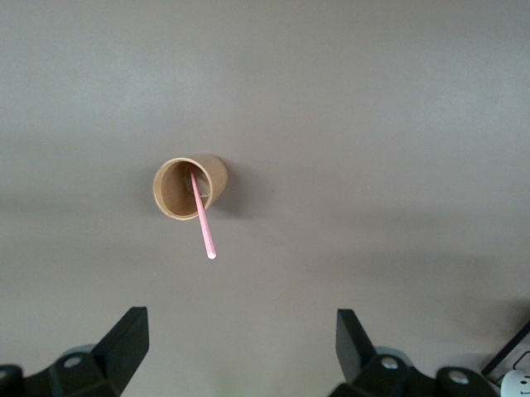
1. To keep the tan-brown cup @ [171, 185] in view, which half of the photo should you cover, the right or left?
right
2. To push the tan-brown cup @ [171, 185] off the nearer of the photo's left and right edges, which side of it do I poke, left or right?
right
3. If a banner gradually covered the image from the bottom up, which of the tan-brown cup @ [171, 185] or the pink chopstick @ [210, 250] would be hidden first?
the pink chopstick
